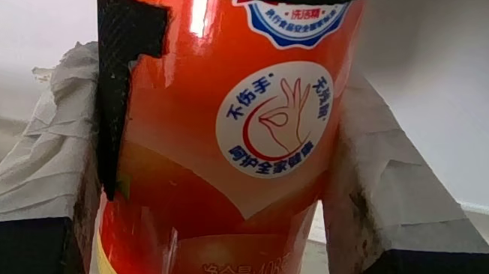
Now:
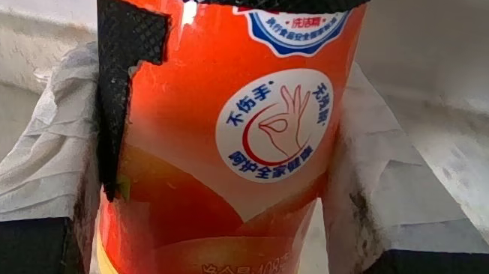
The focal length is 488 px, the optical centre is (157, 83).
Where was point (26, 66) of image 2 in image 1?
hidden
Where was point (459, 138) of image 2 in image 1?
hidden
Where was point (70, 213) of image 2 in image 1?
on the gripper
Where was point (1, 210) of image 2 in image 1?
on the gripper
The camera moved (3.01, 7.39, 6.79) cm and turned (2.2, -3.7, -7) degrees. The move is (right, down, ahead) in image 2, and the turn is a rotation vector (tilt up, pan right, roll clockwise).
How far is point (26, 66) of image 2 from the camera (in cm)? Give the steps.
Match in image 1: hidden, so can't triangulate
Depth: about 27.0 cm
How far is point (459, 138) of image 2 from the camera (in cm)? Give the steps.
Match in image 1: hidden, so can't triangulate
Depth: about 16.2 cm
